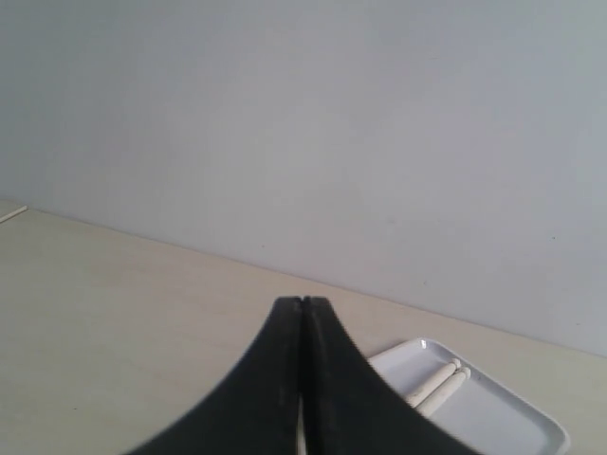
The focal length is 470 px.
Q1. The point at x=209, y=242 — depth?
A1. About 70.8 cm.

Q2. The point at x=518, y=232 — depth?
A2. About 68.4 cm.

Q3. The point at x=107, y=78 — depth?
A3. About 63.0 cm.

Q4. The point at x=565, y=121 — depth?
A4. About 62.3 cm.

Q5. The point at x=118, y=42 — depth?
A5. About 61.3 cm.

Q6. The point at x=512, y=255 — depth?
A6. About 69.7 cm.

